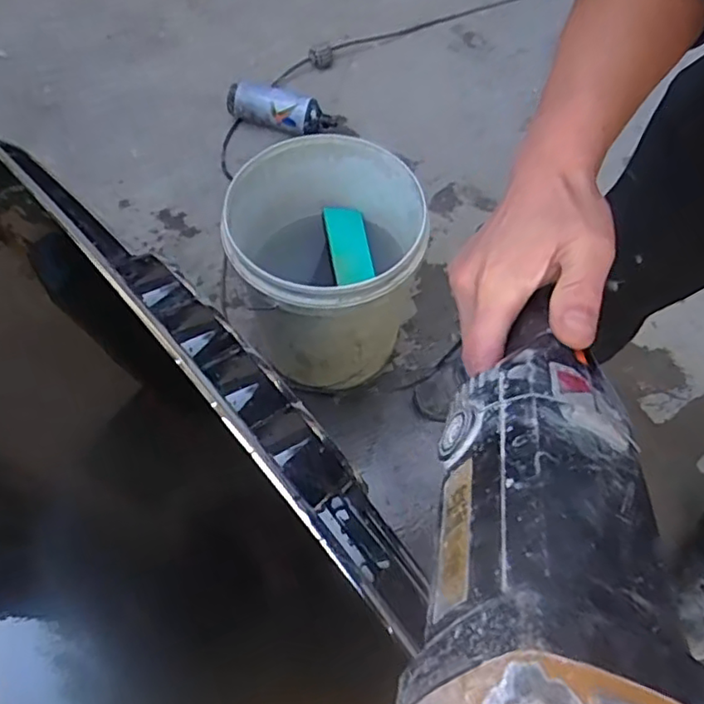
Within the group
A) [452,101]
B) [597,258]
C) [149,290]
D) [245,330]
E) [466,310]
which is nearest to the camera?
[597,258]

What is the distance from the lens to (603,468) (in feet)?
0.784

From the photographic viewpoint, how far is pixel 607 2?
15.46 inches

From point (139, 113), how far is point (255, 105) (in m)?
0.338

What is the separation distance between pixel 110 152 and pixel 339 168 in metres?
0.765

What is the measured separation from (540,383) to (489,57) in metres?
1.967

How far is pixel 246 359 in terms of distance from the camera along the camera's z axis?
48.4cm

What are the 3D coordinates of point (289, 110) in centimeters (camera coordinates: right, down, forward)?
(-16.4, -62.9, 160.6)

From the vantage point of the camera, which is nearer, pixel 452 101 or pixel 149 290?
pixel 149 290

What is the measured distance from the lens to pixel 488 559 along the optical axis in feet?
0.692

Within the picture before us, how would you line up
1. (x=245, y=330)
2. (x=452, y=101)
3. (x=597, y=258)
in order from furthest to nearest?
(x=452, y=101) → (x=245, y=330) → (x=597, y=258)

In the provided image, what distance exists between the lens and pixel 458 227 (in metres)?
1.522

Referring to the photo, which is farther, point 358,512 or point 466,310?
point 358,512

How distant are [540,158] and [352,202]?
0.810m

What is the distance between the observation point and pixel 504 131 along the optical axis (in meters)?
1.701

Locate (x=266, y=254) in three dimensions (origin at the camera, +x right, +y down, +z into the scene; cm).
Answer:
(-15.9, -18.2, 114.8)

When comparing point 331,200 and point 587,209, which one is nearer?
point 587,209

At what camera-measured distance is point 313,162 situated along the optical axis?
109.3cm

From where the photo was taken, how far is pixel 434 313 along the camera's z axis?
1.389 meters

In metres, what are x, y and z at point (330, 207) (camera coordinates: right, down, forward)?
(-0.041, -0.271, 1.158)

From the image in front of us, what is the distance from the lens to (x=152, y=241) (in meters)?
1.438

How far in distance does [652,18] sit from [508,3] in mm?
2082

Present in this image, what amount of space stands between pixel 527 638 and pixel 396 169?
0.980m
